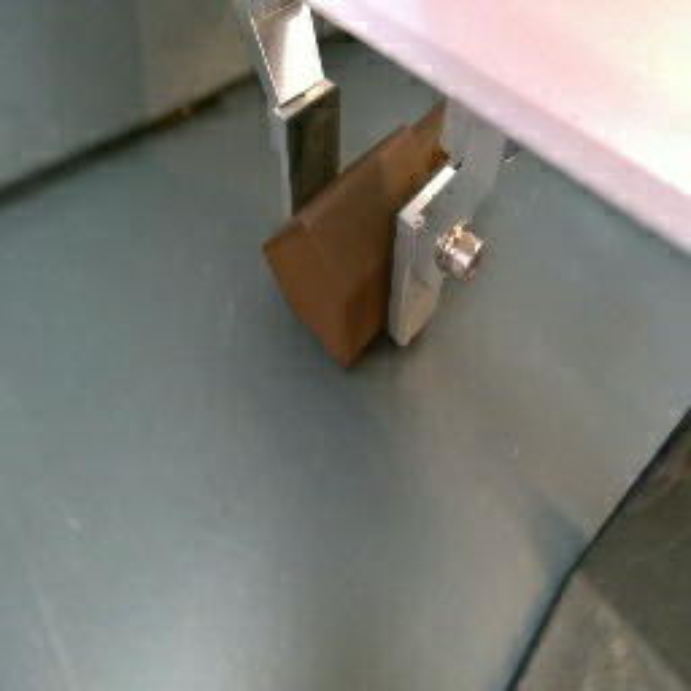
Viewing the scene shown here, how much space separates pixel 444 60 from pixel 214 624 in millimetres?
105

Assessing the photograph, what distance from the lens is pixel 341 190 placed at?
0.116 m

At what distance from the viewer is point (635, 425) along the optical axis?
13.4 centimetres

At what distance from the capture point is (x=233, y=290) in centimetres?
15.3

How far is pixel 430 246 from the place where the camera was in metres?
0.112

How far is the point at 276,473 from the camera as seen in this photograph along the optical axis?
12.1 cm

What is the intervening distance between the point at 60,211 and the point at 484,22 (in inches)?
6.60

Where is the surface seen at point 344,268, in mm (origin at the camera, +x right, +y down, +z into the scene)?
(2, -16, 116)

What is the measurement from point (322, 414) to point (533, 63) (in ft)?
0.292

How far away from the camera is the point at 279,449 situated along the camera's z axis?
0.407 ft

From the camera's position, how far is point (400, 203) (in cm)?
11.9

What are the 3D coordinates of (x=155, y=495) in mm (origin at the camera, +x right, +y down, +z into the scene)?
(-50, 31, 116)

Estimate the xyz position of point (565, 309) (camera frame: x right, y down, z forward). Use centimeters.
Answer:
(8.5, -1.0, 15.7)

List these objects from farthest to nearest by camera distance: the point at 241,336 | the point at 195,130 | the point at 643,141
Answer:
the point at 195,130, the point at 241,336, the point at 643,141

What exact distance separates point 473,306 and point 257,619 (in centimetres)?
10.7

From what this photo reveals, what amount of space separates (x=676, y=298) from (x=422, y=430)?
0.116m

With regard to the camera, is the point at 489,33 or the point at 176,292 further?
the point at 176,292

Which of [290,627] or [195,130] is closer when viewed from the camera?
[290,627]

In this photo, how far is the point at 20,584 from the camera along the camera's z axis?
10.3cm

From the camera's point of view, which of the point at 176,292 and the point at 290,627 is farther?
the point at 176,292

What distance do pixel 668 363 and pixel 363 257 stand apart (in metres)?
0.116

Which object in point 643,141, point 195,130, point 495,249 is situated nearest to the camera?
point 643,141

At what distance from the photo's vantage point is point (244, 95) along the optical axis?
0.216 m
